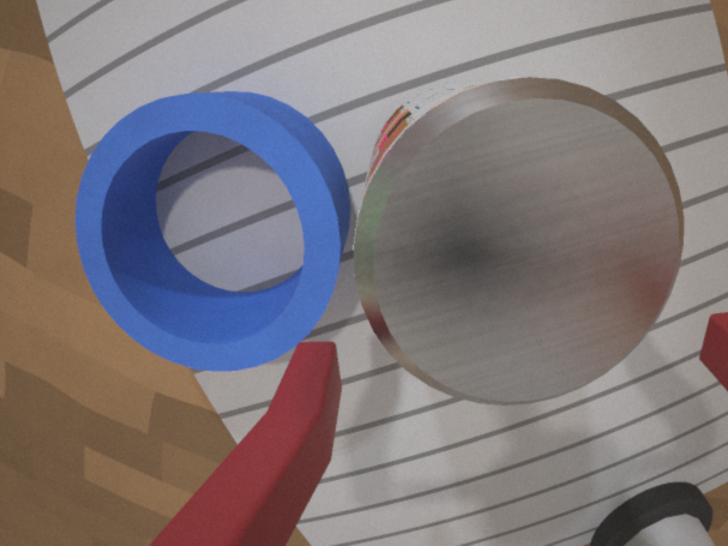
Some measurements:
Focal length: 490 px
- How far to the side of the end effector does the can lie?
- Should be 1.1 centimetres to the left.
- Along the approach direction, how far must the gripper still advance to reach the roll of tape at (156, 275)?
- About 7.3 centimetres.
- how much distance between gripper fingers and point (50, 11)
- Approximately 24.3 centimetres.
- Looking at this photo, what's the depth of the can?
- 9.5 centimetres, roughly.
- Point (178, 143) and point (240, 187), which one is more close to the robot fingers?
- Point (240, 187) sits closer.
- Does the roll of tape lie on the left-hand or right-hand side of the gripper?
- I'd say left.
